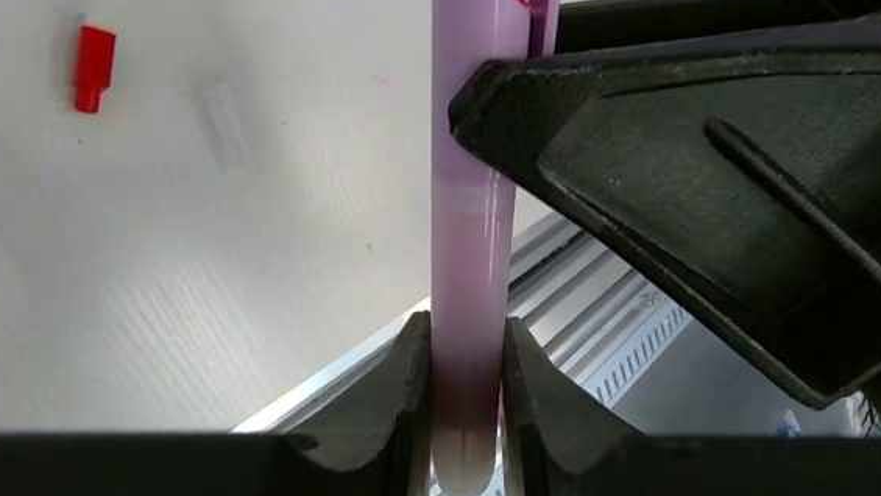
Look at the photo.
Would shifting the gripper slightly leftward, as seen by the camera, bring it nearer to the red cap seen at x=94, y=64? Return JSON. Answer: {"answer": "yes"}
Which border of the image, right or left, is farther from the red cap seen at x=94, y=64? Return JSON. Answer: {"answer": "right"}
